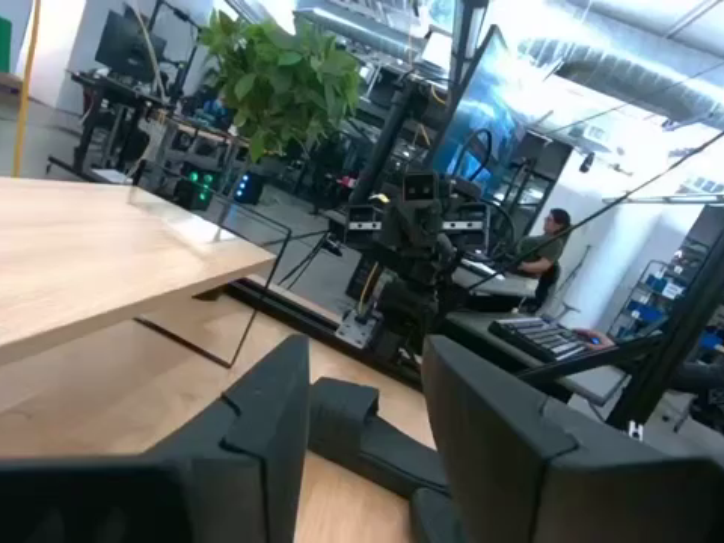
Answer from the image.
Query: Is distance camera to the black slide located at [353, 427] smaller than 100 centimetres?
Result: Yes
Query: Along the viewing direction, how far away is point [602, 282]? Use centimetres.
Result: 378.8 centimetres
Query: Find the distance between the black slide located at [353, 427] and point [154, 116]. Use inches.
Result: 122.2 inches
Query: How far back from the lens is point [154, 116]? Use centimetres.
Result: 304.1 centimetres
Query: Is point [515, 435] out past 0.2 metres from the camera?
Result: No
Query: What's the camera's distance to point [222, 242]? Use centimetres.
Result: 51.7 centimetres
